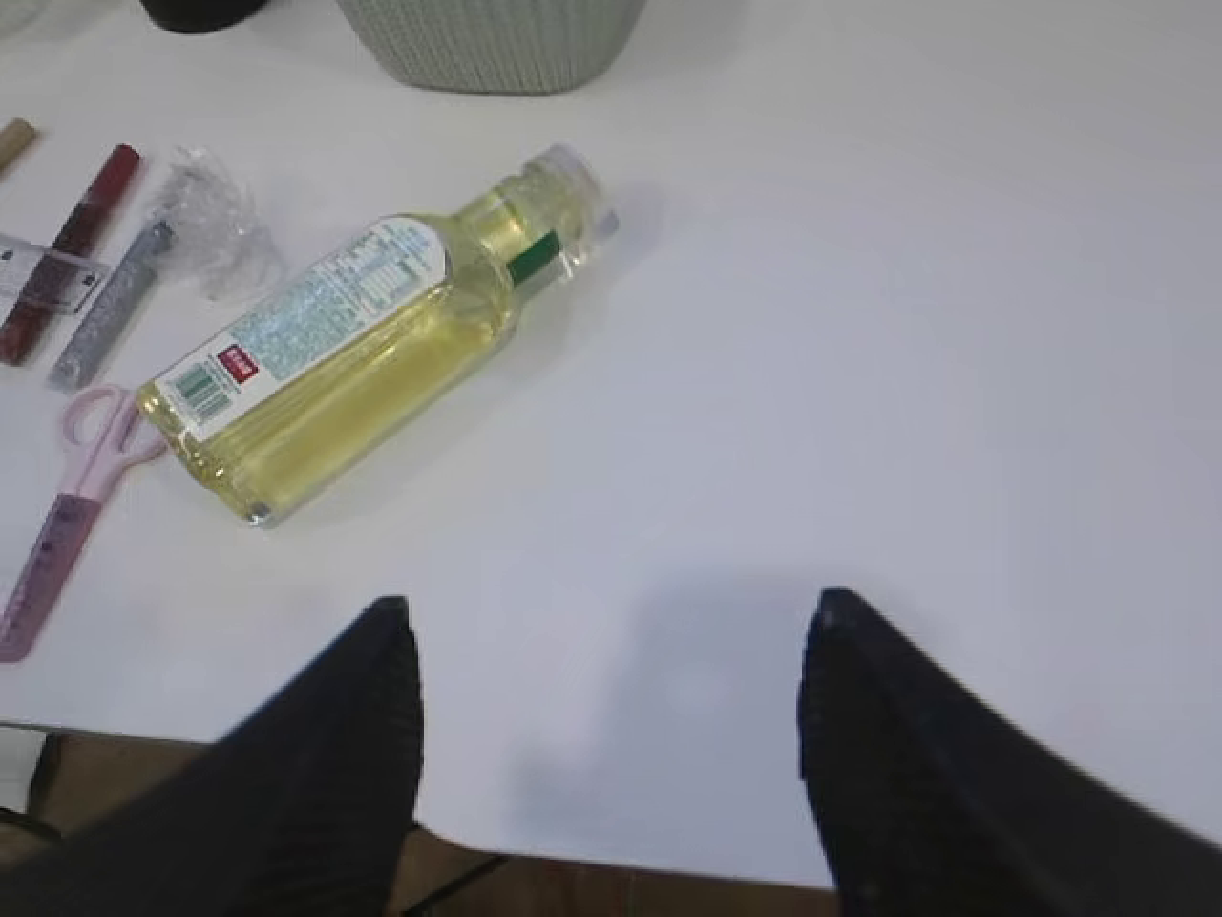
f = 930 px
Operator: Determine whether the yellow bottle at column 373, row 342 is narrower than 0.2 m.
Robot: Yes
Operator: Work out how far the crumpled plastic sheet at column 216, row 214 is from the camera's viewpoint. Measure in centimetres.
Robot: Depth: 44.8 cm.
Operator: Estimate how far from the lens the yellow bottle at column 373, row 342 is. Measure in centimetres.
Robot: 35.8 cm or so.
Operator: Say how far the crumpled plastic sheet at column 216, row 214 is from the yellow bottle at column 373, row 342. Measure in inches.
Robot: Approximately 5.9 in.
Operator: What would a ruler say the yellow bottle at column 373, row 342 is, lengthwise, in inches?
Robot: I'd guess 7.8 in.
